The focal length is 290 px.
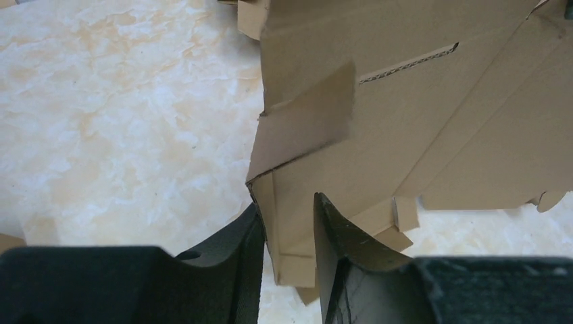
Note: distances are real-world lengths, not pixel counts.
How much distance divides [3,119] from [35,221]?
0.130 meters

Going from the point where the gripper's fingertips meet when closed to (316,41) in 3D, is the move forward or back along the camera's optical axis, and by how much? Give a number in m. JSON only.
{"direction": "back", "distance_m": 0.050}

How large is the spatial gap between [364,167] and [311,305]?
0.499 ft

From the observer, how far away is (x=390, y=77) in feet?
0.426

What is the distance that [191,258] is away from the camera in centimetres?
7.2

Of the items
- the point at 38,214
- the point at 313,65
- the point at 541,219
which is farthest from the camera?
the point at 541,219

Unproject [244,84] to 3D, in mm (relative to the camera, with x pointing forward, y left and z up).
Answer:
(371, 60, 99)

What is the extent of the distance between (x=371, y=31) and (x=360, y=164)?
0.109 meters

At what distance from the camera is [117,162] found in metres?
0.309

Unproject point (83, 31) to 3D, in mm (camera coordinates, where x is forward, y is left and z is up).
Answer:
(376, 271, 171)

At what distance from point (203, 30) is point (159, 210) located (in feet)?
0.834

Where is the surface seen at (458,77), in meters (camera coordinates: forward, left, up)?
(0.150, -0.087, 0.044)

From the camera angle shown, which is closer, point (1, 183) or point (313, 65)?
point (313, 65)

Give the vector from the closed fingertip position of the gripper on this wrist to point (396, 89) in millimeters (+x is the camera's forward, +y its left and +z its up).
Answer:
(-10, -50, 54)

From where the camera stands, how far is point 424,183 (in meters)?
0.276

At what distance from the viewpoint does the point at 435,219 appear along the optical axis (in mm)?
327

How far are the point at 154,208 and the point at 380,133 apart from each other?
235mm

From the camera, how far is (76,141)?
31.3cm

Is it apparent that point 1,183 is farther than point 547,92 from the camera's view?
Yes

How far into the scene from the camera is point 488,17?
12.0 centimetres

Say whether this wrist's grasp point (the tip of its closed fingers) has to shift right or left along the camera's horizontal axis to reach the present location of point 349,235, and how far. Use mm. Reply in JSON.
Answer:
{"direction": "right", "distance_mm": 18}

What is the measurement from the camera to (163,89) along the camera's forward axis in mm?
354

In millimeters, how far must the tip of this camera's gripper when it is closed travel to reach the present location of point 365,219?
171

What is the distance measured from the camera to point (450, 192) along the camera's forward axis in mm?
291

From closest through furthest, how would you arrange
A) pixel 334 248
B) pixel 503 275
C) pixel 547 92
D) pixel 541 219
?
pixel 503 275 < pixel 334 248 < pixel 547 92 < pixel 541 219

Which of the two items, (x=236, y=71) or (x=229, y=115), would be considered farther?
(x=236, y=71)

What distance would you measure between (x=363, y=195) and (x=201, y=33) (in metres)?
0.313
